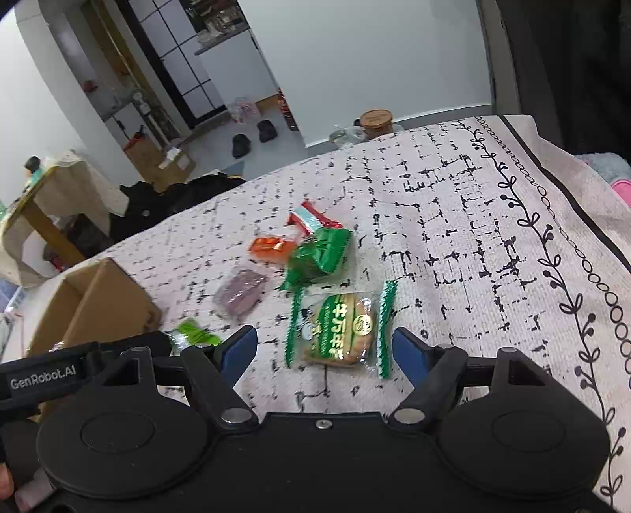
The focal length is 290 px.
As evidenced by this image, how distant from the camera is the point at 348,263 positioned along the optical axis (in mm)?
240

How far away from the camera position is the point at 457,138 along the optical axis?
0.898ft

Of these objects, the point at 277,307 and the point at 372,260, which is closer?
the point at 372,260

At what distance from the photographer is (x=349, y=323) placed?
0.19 m

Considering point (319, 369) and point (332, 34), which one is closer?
point (319, 369)

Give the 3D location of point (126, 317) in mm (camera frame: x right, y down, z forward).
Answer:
(-203, 59, 249)

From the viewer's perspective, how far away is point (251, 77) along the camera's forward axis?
204.1 centimetres

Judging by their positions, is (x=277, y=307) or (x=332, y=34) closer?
(x=277, y=307)

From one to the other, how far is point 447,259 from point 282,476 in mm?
195

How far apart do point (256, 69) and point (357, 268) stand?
2.42m

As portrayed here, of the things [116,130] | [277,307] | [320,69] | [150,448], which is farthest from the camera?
[116,130]

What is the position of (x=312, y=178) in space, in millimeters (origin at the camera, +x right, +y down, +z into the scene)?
(-13, -93, 331)

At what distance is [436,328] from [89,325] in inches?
11.47

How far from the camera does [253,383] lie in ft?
0.67

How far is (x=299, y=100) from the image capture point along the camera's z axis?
3.730 ft

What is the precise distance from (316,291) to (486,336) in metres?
0.13

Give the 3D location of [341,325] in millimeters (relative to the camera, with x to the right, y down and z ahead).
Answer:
(11, 42, 187)

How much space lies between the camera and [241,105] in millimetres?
2044

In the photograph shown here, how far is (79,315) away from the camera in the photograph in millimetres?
199

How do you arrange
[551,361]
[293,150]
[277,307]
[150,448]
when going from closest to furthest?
[150,448]
[551,361]
[277,307]
[293,150]

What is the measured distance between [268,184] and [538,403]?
0.38m

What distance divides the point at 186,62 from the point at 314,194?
3.08 metres

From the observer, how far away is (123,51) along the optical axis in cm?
193.4
